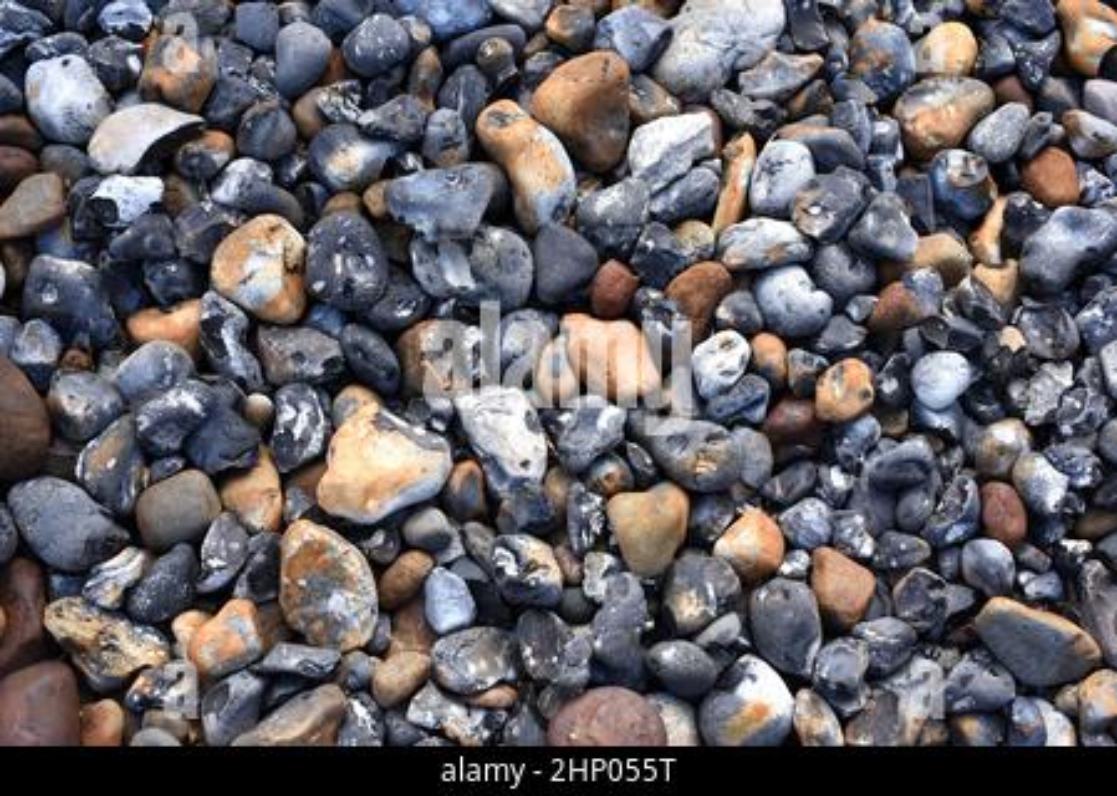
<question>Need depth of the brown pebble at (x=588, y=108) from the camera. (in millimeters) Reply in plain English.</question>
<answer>I'd estimate 840 mm.</answer>
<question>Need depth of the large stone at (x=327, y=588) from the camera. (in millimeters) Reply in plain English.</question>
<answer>I'd estimate 764 mm.</answer>
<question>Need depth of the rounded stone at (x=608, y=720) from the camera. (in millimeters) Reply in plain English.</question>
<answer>I'd estimate 741 mm.</answer>
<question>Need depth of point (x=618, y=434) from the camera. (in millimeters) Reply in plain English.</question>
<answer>I'd estimate 797 mm.</answer>
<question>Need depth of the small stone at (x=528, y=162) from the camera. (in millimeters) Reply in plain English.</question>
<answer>I'd estimate 830 mm.</answer>
